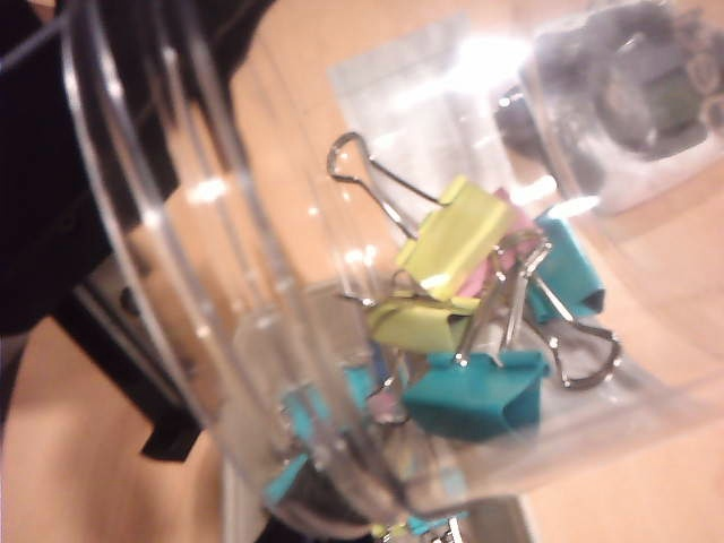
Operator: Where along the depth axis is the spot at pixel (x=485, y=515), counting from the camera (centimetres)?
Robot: 21.0 cm
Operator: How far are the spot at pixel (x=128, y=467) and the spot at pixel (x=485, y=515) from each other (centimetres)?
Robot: 17.4 cm
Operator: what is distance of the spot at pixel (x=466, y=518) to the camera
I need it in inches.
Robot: 8.9 in
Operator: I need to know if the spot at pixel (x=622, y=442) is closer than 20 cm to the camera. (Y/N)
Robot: N
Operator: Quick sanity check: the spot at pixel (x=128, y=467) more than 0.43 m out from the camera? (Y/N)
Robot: N
